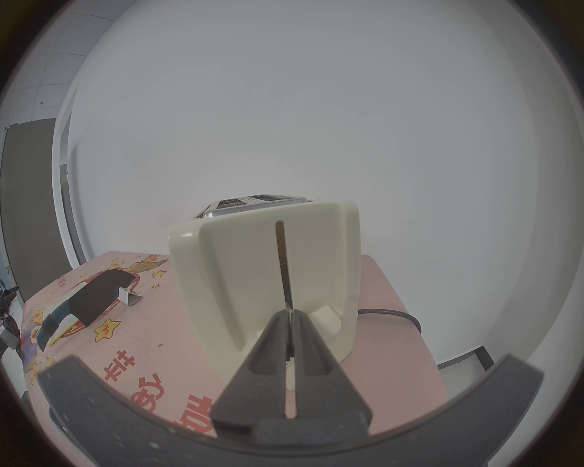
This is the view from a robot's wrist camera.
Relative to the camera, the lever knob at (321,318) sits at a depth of four inches.
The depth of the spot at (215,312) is three inches.
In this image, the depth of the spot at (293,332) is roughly three inches.
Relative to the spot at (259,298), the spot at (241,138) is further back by nine inches.
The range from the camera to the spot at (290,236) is three inches.
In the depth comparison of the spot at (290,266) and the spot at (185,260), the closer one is the spot at (185,260).
